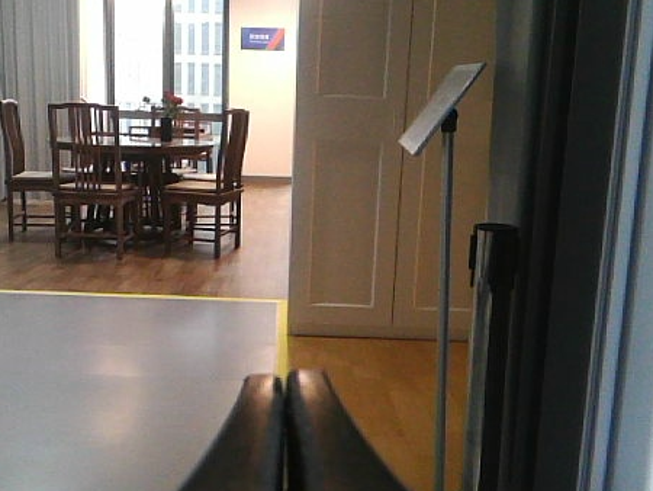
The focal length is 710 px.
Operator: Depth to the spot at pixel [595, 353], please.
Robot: ~0.593 m
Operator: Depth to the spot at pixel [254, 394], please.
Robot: ~0.109 m
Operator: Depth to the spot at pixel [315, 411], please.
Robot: ~0.101 m
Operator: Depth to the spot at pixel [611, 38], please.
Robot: ~0.547 m
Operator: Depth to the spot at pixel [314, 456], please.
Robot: ~0.089 m
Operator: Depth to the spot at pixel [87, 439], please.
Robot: ~2.229 m
